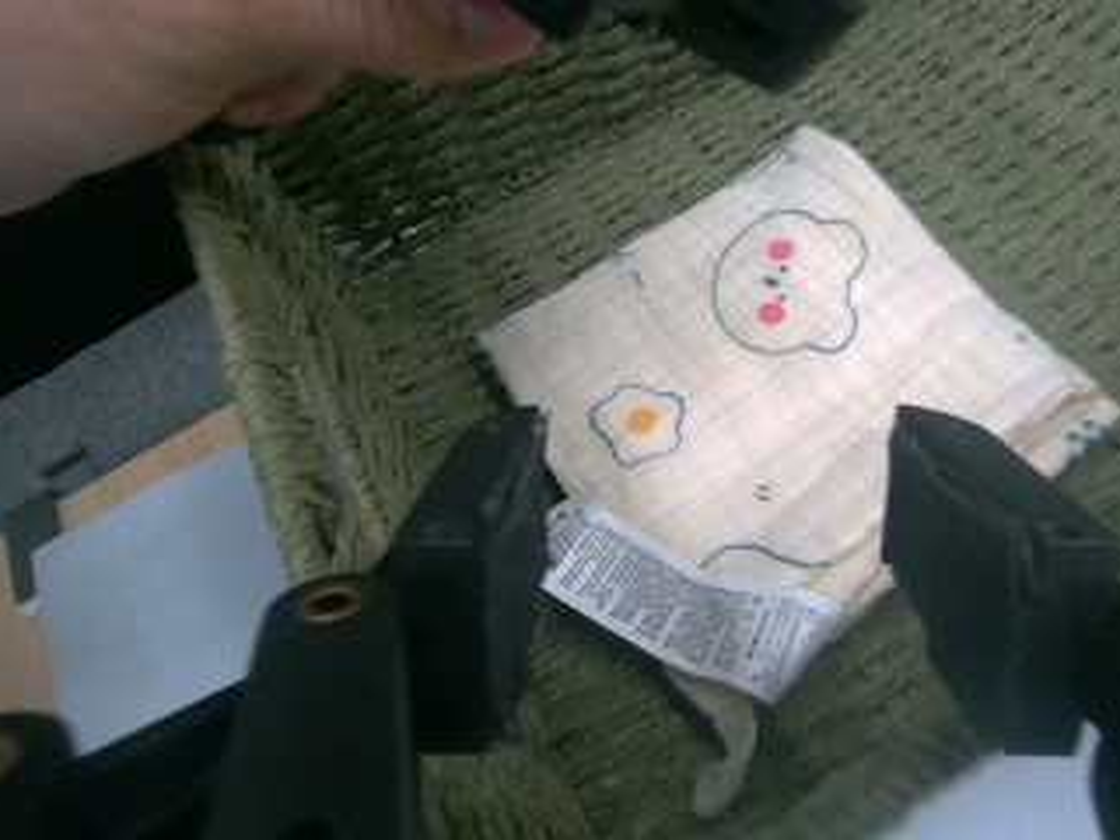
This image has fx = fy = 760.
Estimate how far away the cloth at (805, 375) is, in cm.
23.9
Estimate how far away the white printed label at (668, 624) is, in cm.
19.4
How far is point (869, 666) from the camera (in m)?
0.205
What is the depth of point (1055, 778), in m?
0.191
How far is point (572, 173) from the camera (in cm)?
31.7
